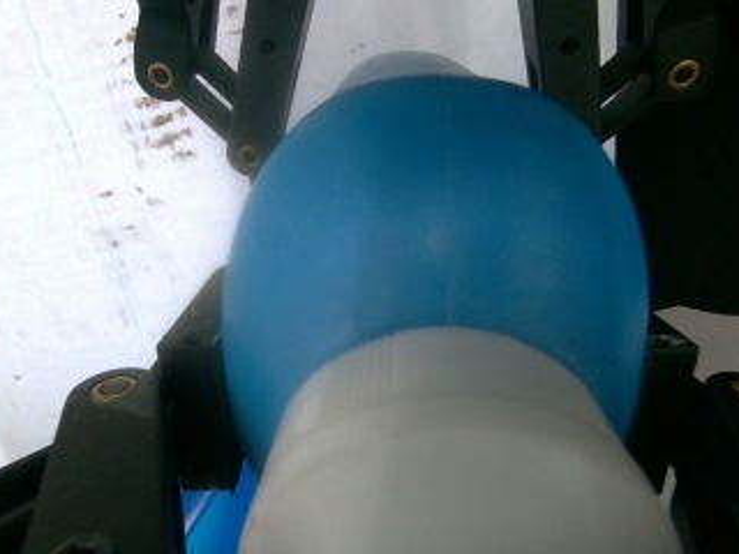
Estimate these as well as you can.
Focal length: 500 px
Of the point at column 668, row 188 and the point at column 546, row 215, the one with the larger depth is the point at column 668, row 188.
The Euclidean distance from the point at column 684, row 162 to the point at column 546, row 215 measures 30.9 centimeters.
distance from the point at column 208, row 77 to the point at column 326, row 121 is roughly 4.1 centimeters
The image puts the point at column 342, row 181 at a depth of 7.8 centimeters.
